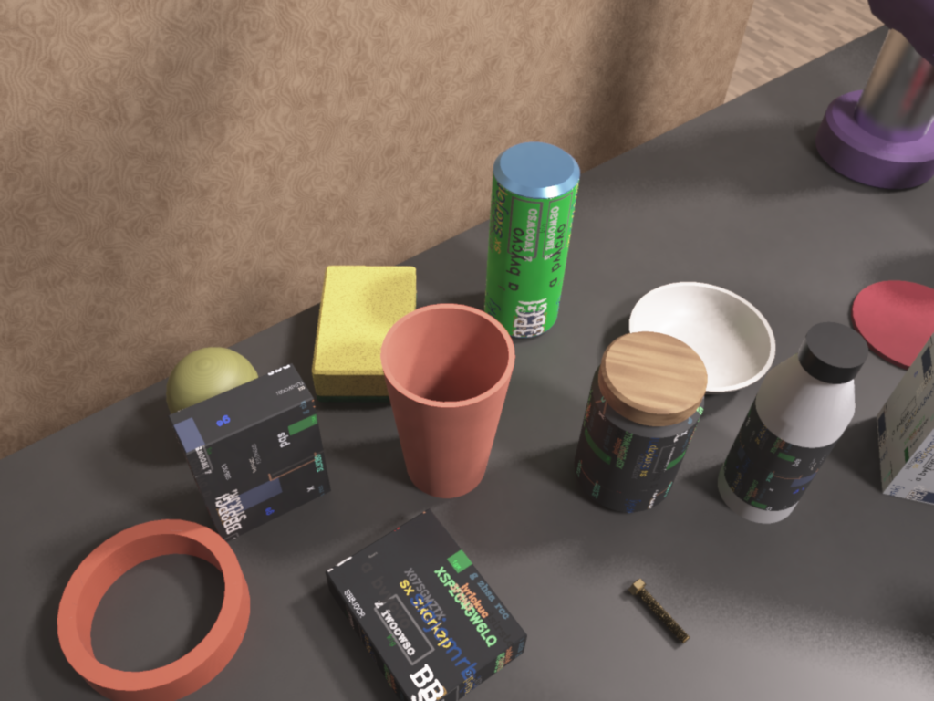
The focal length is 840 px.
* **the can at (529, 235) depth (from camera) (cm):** 52
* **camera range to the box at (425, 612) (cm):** 44
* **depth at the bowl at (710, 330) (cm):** 60
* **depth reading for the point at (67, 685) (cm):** 44
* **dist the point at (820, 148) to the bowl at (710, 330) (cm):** 25
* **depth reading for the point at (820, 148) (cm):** 74
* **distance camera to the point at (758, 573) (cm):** 49
